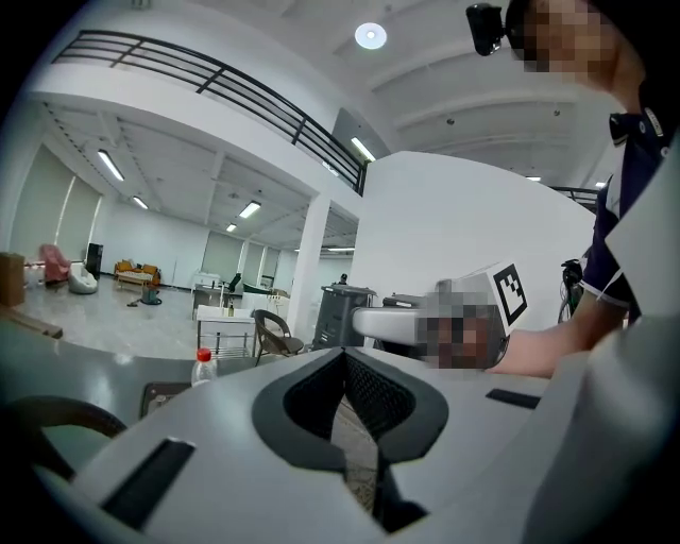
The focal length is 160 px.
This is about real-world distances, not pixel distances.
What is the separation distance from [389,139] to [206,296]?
19.522 ft

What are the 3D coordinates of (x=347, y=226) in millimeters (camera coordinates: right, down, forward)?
(175, -1065, 3789)

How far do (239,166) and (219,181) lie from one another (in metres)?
0.54

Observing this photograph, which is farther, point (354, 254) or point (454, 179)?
point (354, 254)

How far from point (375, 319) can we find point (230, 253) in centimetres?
649.4

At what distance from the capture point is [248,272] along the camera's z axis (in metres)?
5.28

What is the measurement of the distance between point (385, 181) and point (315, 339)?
2.79 m

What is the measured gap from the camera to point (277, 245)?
5.50m

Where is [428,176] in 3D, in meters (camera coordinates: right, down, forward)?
(1.345, -1.441, 2.071)

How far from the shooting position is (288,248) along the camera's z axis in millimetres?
5432

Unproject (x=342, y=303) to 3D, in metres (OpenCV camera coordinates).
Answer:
(0.021, 0.350, 1.699)

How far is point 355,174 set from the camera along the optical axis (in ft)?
9.83

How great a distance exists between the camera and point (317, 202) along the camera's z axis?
85.67 inches

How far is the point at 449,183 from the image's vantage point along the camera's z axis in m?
1.85

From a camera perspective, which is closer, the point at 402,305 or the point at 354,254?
the point at 402,305

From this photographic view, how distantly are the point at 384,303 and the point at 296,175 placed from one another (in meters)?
1.84

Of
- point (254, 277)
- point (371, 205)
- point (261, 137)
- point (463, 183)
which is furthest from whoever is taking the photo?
point (254, 277)

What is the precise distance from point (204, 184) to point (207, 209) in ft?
4.44

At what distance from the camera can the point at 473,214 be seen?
161.7 centimetres

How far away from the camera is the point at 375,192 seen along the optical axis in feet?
8.85

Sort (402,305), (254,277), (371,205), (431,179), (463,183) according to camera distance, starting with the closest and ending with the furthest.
(402,305) < (463,183) < (431,179) < (371,205) < (254,277)

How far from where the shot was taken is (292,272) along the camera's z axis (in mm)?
5460

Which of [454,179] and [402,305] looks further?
[454,179]
